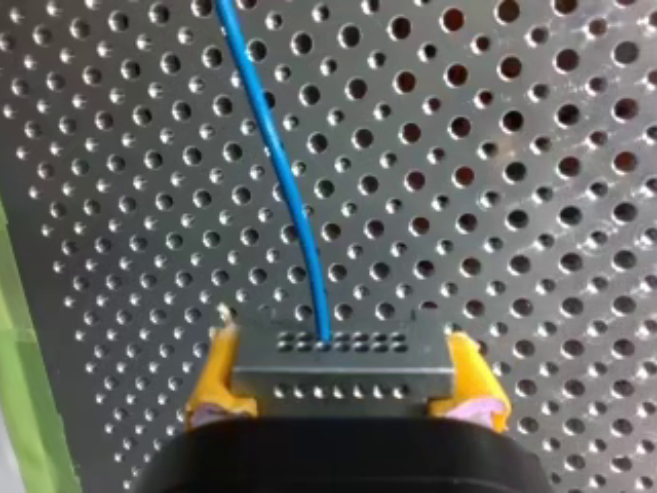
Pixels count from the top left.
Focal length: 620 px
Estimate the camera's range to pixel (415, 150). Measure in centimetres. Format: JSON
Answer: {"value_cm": 25.8}
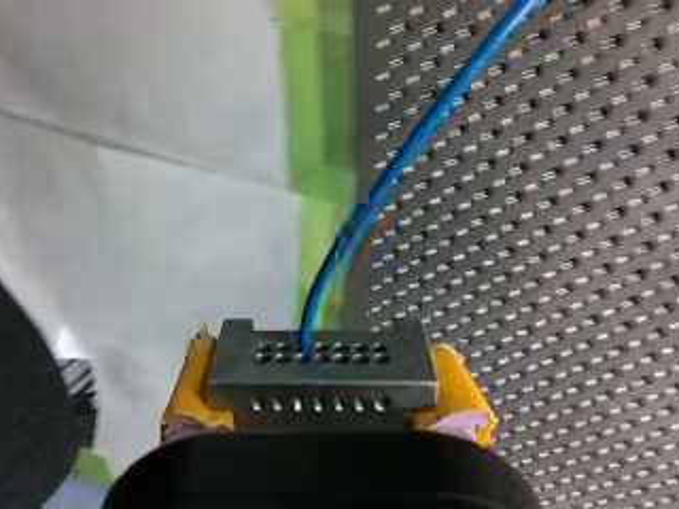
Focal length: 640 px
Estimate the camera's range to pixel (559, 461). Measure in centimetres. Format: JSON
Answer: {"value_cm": 50.7}
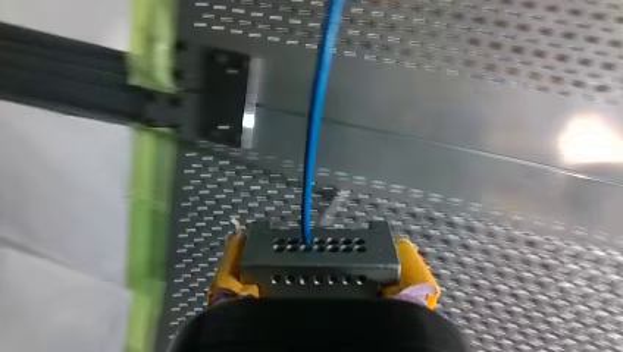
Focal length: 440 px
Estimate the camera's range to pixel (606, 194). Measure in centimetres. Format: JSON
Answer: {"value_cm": 42.4}
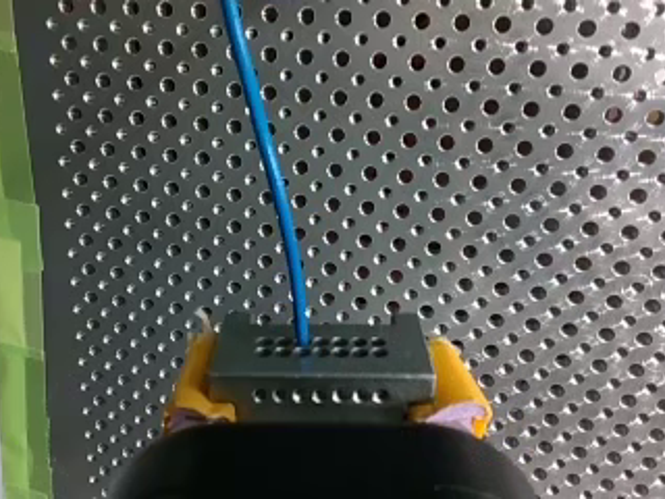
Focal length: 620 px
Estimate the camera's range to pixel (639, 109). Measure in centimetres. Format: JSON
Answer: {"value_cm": 32.2}
